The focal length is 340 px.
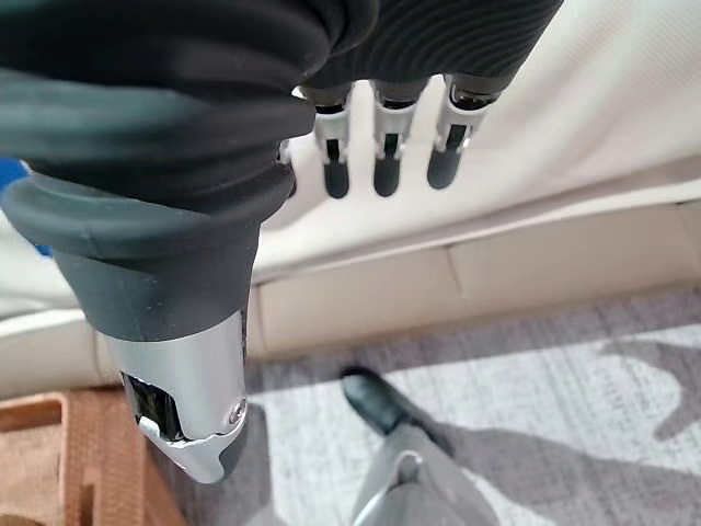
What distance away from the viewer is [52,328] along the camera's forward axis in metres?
0.408

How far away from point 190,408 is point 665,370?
26.57 inches

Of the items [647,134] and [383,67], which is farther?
[647,134]

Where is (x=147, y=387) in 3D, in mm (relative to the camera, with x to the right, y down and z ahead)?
(-40, 23, 74)

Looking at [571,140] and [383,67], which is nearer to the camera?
[383,67]

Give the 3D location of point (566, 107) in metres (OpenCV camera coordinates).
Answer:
(0.195, -0.144, 0.290)

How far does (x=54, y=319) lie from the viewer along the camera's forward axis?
1.334 feet

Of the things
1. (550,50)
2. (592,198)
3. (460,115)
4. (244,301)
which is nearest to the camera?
(244,301)

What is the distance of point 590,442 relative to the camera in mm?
491

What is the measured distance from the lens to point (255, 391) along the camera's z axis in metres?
0.600

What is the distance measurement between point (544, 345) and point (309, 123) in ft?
1.937

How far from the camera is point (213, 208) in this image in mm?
57

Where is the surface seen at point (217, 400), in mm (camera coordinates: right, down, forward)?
(-27, 28, 81)

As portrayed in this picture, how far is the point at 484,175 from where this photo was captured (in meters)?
0.324

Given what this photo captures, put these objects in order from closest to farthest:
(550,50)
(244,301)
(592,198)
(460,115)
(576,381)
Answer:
1. (244,301)
2. (460,115)
3. (550,50)
4. (592,198)
5. (576,381)

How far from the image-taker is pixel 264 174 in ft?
0.211

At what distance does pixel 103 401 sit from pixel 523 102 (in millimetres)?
534

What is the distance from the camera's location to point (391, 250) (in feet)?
1.239

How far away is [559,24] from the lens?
24.7cm

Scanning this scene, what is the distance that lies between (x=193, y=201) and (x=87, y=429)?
44.9cm

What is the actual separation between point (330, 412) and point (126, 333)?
541 mm

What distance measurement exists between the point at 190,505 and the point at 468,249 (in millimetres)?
579

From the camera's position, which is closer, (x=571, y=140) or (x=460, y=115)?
(x=460, y=115)
